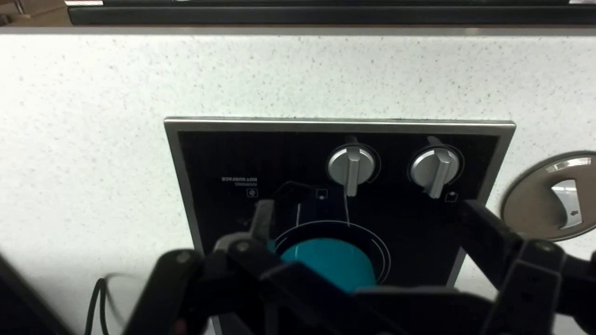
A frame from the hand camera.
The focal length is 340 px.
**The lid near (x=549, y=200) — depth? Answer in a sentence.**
The camera's distance to the lid near (x=549, y=200) comes out to 32.5 centimetres.

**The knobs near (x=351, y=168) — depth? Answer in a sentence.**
The camera's distance to the knobs near (x=351, y=168) comes out to 29.6 centimetres.

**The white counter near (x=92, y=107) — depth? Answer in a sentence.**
The camera's distance to the white counter near (x=92, y=107) comes out to 30.4 centimetres.

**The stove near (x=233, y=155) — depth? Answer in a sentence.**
The camera's distance to the stove near (x=233, y=155) comes out to 31.8 centimetres.

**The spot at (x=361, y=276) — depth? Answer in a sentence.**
The camera's distance to the spot at (x=361, y=276) comes out to 32.9 centimetres.

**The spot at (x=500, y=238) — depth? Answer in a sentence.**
The camera's distance to the spot at (x=500, y=238) comes out to 12.6 centimetres.

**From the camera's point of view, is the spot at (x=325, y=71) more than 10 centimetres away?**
Yep

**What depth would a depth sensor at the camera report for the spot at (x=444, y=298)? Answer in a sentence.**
Measured from the camera, the spot at (x=444, y=298) is 9.4 centimetres away.

